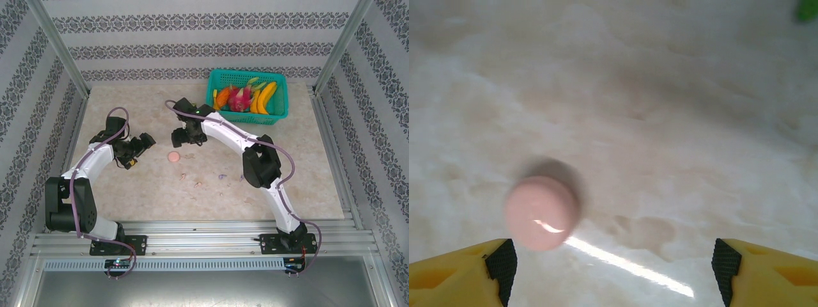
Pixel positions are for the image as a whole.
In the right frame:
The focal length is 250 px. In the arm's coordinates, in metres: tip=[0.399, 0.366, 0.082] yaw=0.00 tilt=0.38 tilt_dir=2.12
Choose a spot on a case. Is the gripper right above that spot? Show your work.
Case: pixel (541, 213)
Spot straight below the gripper: (636, 197)
Offset right in the image ≈ -0.060 m
Offset up in the image ≈ -0.010 m
Image right, in the arm's axes = (cos(yaw), sin(yaw)) = (cos(0.00), sin(0.00)) = (1.000, 0.000)
Image up, in the arm's axes = (-sin(yaw), cos(yaw)) = (0.000, 1.000)
Move = offset right × image right + offset up × image up = -0.060 × (1.000, 0.000) + (-0.010) × (0.000, 1.000) = (-0.060, -0.010) m
Goal = tip + move = (0.399, 0.366) + (-0.060, -0.010) = (0.339, 0.356) m
Length of the move = √((-0.060)² + (-0.010)²) = 0.061 m
Lined up (within 0.02 m)? 0.061 ≥ 0.02, so no
